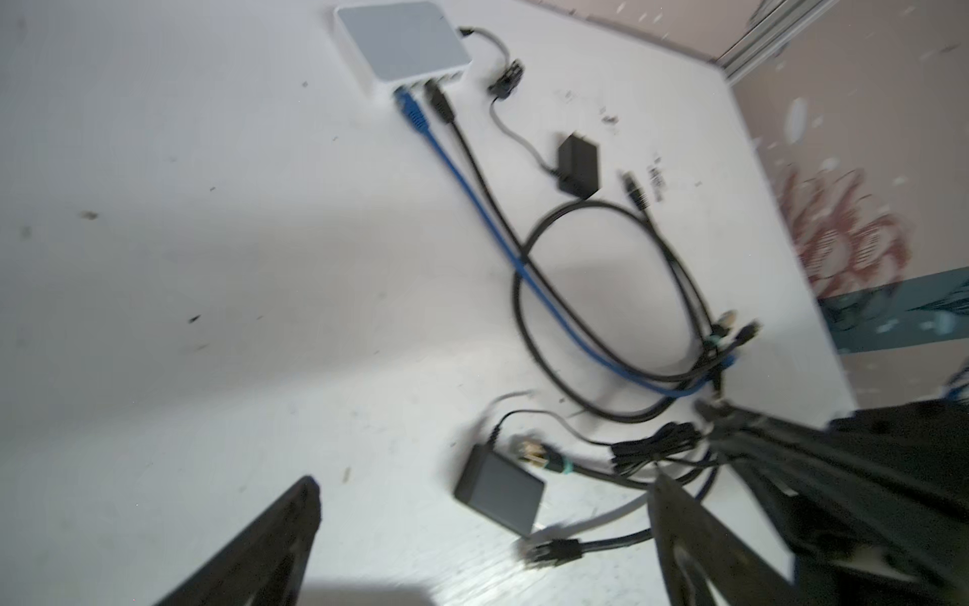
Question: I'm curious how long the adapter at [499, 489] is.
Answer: 5.3 cm

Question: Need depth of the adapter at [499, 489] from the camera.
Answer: 21.2 cm

